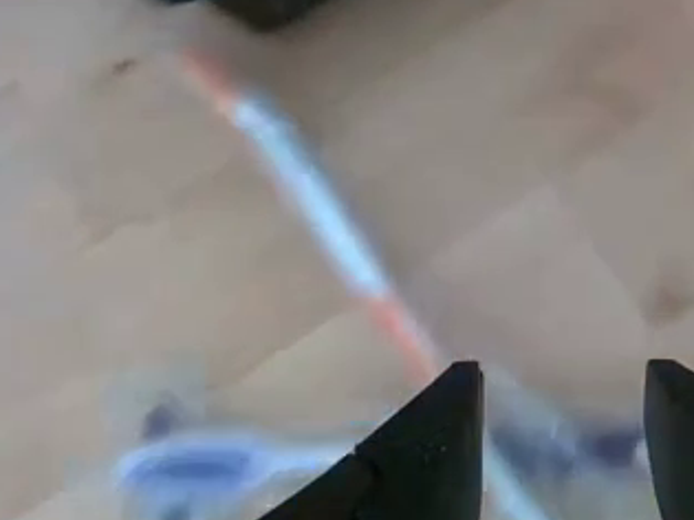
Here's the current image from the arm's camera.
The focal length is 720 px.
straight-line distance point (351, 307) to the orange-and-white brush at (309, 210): 26 mm
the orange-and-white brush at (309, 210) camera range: 179 mm
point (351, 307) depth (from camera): 174 mm
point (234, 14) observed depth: 181 mm
